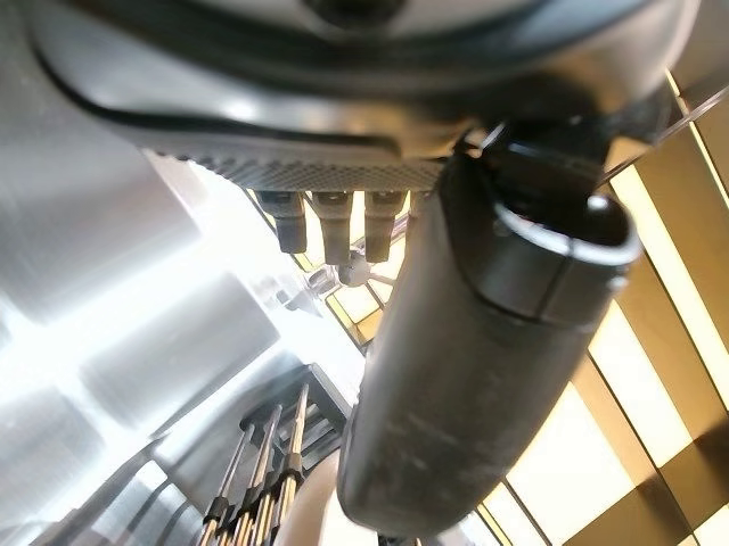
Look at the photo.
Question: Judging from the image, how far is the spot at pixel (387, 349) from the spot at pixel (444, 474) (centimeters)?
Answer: 2.5 cm

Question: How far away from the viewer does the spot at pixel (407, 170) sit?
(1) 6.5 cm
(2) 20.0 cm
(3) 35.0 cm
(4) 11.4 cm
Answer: (1)

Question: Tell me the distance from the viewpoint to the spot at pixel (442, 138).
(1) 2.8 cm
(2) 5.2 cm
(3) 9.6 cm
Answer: (2)

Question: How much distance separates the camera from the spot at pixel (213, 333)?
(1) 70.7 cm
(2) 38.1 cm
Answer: (2)

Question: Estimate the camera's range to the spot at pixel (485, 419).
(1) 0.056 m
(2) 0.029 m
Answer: (1)

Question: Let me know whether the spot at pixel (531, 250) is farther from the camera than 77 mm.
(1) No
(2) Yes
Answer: (1)

